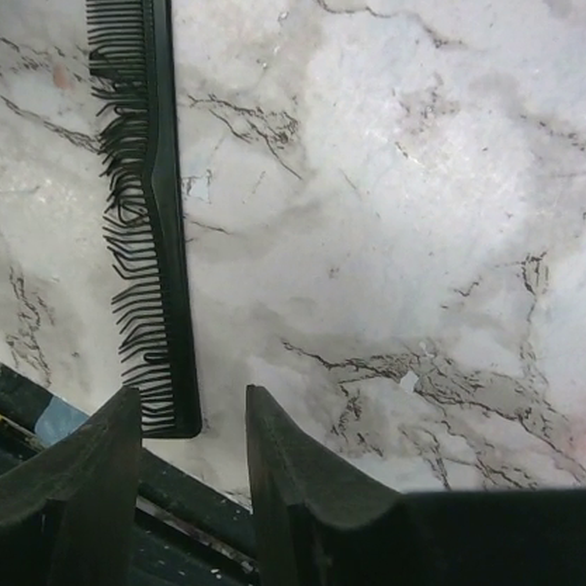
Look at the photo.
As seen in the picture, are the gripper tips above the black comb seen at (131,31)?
No.

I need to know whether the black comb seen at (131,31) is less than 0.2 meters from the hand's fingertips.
Yes.

